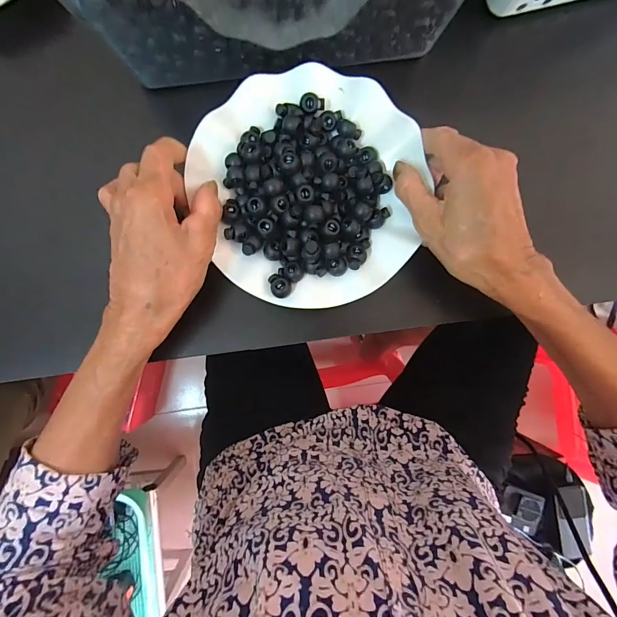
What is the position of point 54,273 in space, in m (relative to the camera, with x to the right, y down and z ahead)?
(-0.286, -0.039, 0.403)

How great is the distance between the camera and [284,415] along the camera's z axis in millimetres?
528

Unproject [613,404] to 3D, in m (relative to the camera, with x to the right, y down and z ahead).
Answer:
(0.205, 0.064, 0.240)

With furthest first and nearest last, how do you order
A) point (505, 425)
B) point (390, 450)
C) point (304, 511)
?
point (505, 425)
point (390, 450)
point (304, 511)

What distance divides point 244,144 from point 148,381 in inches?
33.27

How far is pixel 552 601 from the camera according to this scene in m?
0.189

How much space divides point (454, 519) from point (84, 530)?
10.38 inches

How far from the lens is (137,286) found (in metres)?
0.225

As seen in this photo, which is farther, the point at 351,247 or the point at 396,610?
the point at 351,247

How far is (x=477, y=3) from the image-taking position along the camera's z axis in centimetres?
30.8

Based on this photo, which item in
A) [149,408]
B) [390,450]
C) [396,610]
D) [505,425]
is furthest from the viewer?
[149,408]

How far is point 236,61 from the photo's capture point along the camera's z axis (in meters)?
0.273

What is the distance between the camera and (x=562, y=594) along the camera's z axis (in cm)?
23.2

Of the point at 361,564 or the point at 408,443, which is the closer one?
the point at 361,564

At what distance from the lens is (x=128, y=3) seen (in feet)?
0.697

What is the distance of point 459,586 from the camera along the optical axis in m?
0.207

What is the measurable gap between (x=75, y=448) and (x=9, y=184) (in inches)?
10.87

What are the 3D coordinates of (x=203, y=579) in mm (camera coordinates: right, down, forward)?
(-77, 201, 265)

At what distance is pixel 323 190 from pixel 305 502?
0.246 meters

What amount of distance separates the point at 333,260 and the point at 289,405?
1.055 feet

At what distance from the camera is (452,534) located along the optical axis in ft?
0.778

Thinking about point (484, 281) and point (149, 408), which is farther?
point (149, 408)

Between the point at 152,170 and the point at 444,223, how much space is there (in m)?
0.194
